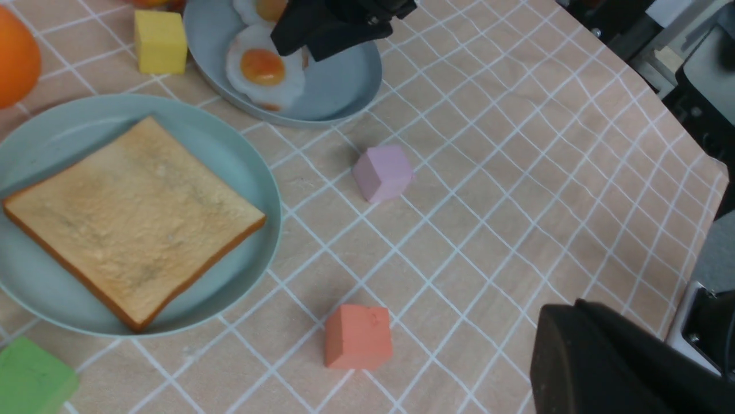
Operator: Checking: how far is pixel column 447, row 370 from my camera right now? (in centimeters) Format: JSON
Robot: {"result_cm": 39.6}
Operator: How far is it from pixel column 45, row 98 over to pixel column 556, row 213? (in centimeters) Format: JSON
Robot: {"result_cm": 46.4}
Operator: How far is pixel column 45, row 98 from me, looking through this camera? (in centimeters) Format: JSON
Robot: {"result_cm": 38.5}
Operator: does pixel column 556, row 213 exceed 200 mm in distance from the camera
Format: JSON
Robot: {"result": true}
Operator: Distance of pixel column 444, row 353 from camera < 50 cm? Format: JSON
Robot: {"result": true}
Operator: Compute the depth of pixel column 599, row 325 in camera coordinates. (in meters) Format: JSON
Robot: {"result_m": 0.101}
